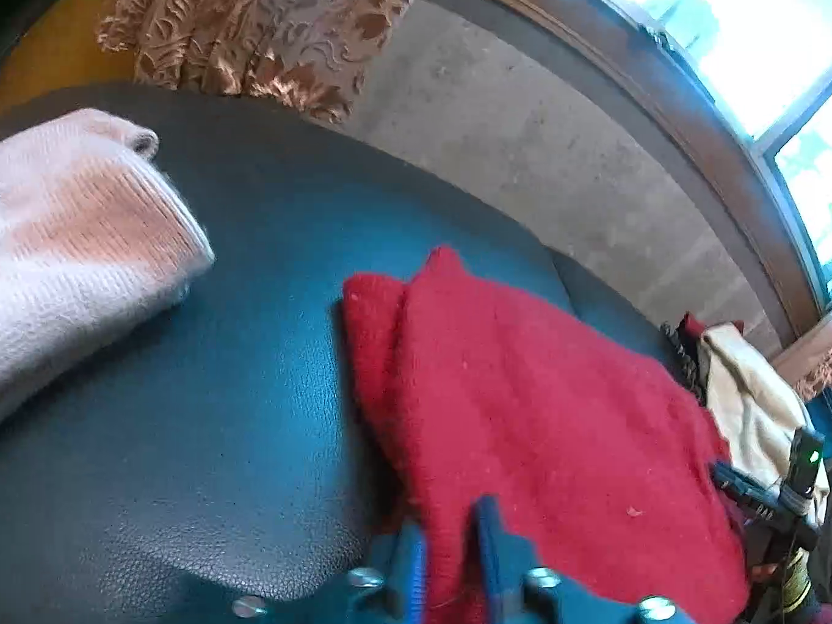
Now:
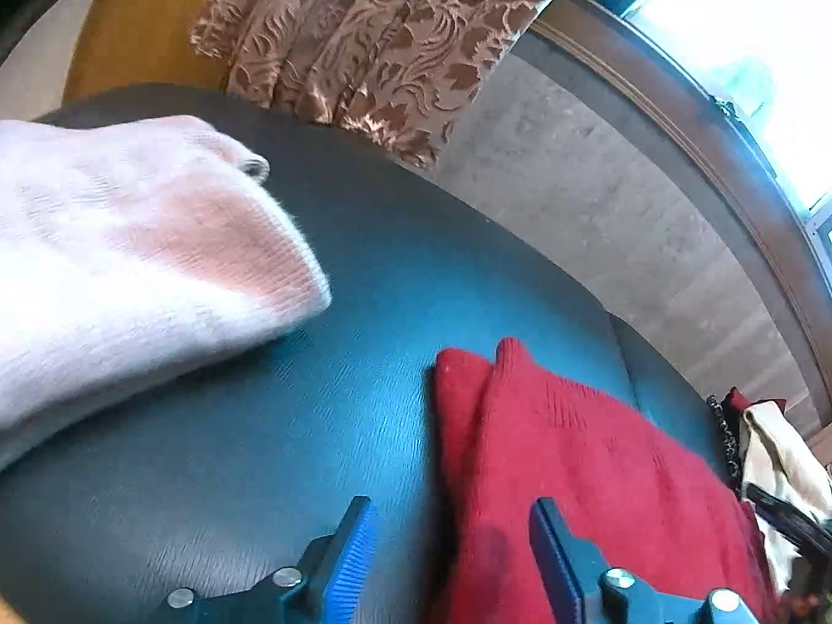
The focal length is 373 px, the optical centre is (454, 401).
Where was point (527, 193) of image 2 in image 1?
[450, 136]
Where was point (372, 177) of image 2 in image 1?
[279, 136]
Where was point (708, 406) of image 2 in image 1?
[662, 334]
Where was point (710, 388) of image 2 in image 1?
[663, 315]
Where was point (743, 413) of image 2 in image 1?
[700, 337]
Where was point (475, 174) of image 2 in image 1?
[393, 124]
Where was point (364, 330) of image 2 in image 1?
[272, 287]
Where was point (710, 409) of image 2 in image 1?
[665, 337]
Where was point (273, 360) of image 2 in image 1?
[170, 336]
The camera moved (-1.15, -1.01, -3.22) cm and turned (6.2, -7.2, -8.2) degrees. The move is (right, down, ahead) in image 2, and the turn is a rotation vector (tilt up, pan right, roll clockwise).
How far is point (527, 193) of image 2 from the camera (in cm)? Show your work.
Match in image 1: (450, 136)
Lens distortion: too large to triangulate
Depth by eye ≈ 61.8 cm
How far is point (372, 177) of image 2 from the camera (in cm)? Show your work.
Match in image 1: (279, 136)
Lens distortion: too large to triangulate
Depth by eye ≈ 37.4 cm
